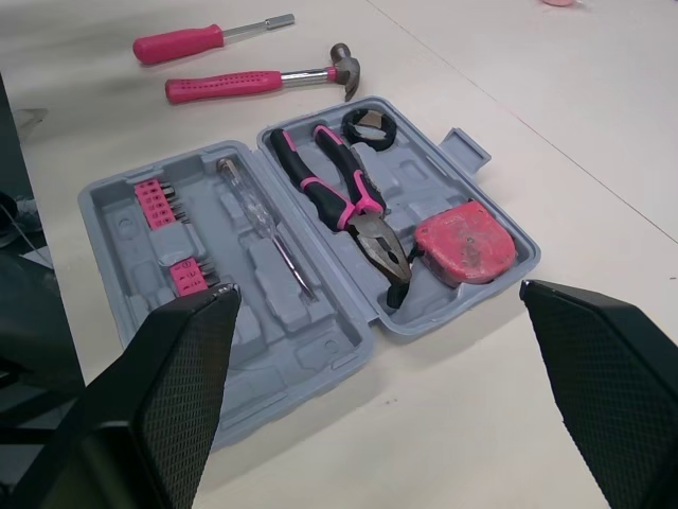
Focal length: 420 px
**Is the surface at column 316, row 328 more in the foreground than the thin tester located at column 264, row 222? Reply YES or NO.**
YES

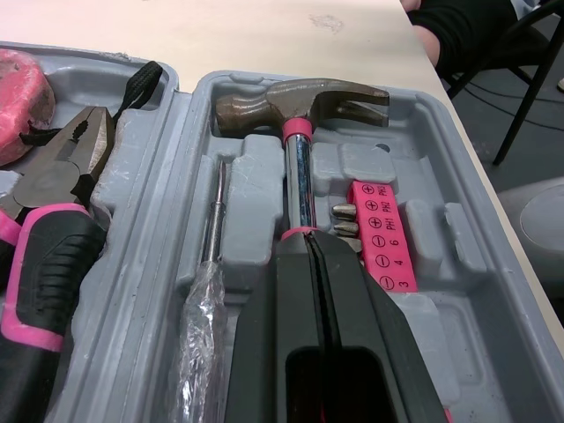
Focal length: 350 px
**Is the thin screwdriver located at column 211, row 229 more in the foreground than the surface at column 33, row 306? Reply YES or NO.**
NO

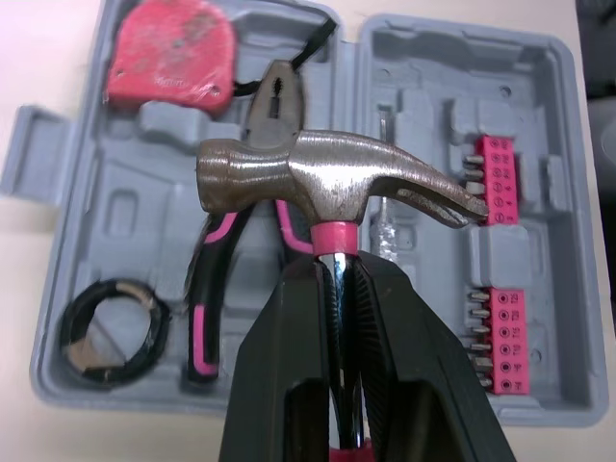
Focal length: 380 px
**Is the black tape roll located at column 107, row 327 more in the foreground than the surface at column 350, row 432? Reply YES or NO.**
NO

